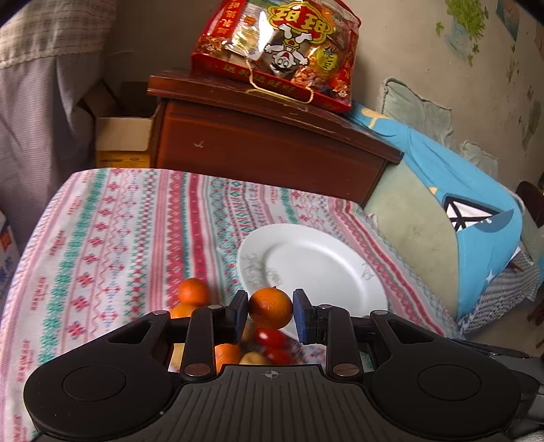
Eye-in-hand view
The camera sees the red snack bag @ (278, 51) at a depth of 453 mm.
The 3D distance between the orange mandarin @ (270, 307) and the pale brown fruit @ (253, 357) comes to 76 mm.
Between the red snack bag @ (278, 51) and the white plate @ (326, 261), the distance is 458 mm.
Of the pair the white plate @ (326, 261) and the orange mandarin @ (270, 307), the one farther out is the white plate.
Judging by eye, the brown wooden cabinet @ (272, 146) is 405 mm from the camera.
The surface at (215, 65) appears at a camera distance of 467 mm.
Seen from the camera, the pale brown fruit @ (253, 357) lies at a depth of 188 mm.
